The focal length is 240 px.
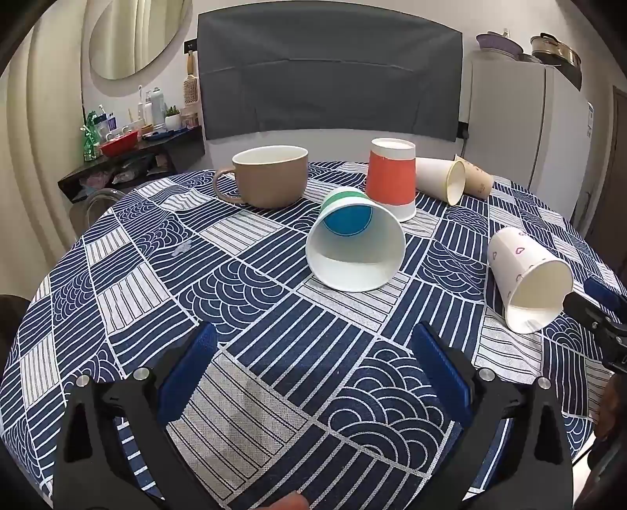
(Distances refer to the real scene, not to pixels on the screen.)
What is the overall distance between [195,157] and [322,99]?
1.834 feet

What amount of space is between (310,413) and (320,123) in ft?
3.270

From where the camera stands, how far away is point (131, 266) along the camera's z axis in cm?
21.3

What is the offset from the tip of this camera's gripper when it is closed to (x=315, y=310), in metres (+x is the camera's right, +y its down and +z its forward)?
(0.002, 0.006, 0.048)

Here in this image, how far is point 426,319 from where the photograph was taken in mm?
168

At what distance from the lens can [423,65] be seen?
0.728 m

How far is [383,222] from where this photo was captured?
0.637 ft

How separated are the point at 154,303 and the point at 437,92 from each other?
1.226 meters

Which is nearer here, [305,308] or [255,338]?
[255,338]

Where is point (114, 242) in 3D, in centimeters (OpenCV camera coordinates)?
(-27.7, -1.8, 25.3)

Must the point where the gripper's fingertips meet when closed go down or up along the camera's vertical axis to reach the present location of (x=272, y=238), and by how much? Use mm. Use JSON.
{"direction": "up", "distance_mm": 53}

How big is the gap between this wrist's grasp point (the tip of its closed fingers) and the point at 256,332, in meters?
0.053

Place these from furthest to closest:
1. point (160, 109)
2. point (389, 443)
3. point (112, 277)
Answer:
point (160, 109)
point (112, 277)
point (389, 443)

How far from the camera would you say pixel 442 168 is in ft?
1.008

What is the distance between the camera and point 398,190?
0.263 meters

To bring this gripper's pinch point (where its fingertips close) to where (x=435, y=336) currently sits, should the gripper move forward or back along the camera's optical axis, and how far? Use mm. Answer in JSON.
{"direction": "back", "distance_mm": 42}

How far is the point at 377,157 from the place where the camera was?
9.99 inches

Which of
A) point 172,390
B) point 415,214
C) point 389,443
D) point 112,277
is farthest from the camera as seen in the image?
point 415,214

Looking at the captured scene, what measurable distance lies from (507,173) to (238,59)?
1192 millimetres

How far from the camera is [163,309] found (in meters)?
0.171

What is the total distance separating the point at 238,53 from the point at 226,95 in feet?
0.637

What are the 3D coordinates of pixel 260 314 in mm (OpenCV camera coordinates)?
(-39, 44, 174)

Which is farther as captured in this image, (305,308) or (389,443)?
(305,308)

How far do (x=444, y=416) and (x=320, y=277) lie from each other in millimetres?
138

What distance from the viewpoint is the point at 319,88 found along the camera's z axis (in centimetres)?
79.2

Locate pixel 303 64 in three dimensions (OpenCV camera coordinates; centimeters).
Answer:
(-3.6, -74.7, 72.7)

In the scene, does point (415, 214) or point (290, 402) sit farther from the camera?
point (415, 214)
